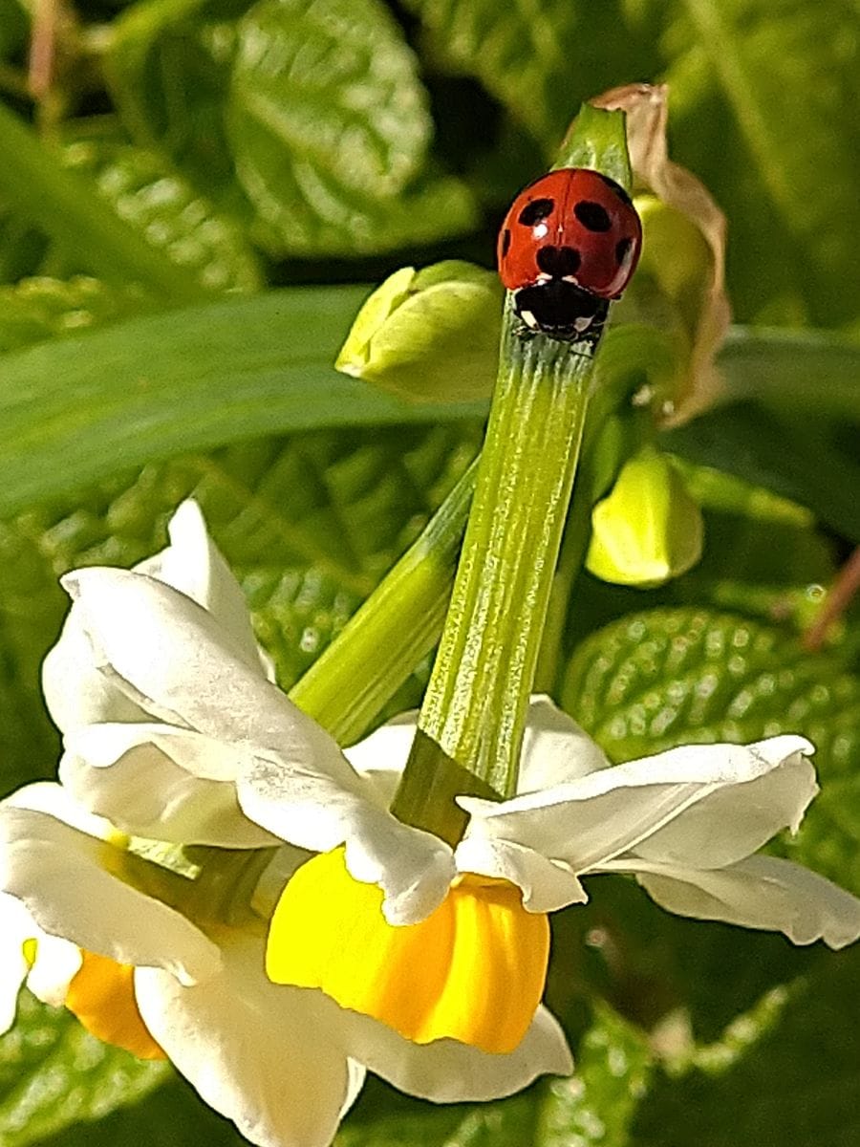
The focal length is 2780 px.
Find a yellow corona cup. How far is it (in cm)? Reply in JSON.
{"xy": [418, 959], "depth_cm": 11.7}
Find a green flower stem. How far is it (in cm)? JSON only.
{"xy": [506, 552], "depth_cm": 12.1}
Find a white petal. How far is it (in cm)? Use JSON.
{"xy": [626, 802], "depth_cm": 11.4}
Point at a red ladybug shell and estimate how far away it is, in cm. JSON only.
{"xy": [571, 234], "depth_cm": 12.0}
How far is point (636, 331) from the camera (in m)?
0.15
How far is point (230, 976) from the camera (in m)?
0.12
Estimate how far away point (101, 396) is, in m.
0.16
